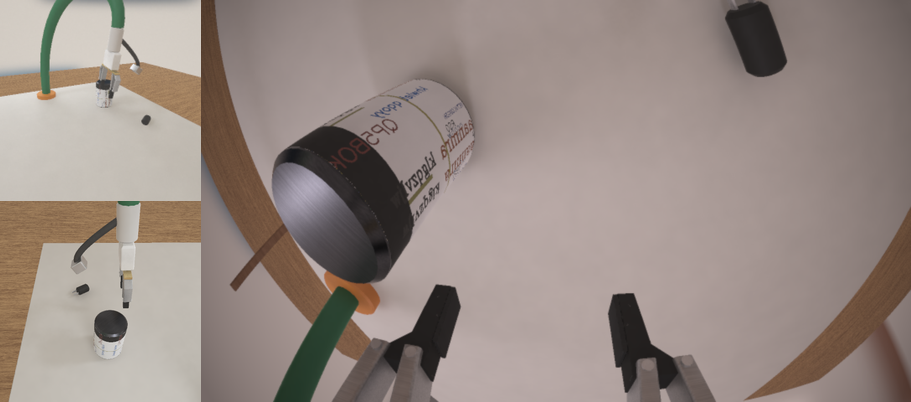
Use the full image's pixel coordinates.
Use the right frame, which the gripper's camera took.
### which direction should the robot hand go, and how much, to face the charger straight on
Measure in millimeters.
110 mm to the right, 117 mm up

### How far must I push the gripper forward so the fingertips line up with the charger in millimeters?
50 mm

